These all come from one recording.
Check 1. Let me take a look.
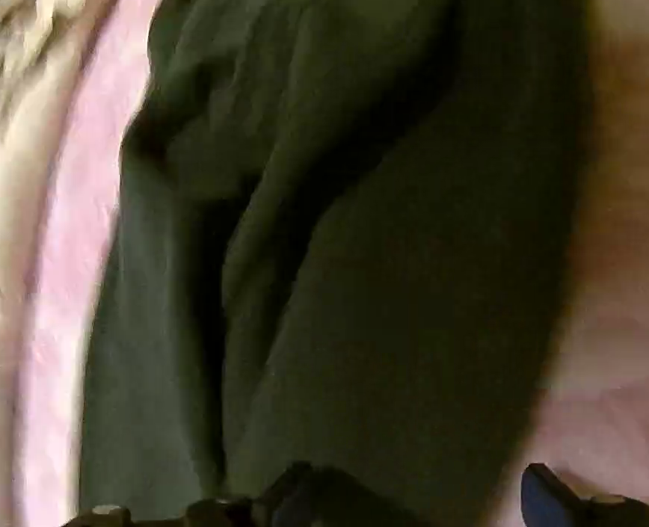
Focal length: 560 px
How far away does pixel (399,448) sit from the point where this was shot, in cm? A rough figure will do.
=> 17 cm
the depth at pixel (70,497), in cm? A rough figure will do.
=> 34 cm
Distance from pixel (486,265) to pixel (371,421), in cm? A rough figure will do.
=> 6 cm
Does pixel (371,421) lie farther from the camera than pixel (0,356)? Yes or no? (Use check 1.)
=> no
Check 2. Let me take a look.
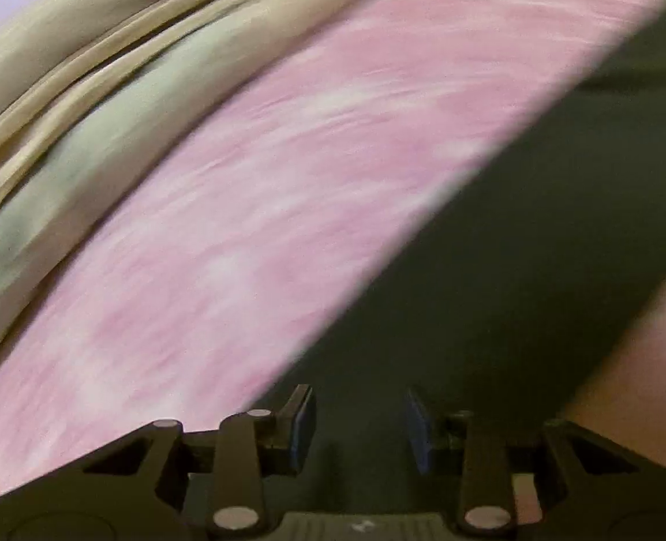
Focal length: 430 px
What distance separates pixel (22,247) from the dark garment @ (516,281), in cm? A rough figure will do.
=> 41 cm
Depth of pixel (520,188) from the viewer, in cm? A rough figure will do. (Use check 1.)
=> 17 cm
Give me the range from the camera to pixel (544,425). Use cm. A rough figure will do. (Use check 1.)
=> 15 cm
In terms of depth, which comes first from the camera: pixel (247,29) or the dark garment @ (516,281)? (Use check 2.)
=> the dark garment @ (516,281)
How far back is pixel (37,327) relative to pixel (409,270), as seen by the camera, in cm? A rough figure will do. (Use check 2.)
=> 7 cm
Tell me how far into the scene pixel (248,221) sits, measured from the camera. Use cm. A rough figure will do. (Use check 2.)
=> 33 cm
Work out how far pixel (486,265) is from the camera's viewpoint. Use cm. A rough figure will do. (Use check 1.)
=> 17 cm
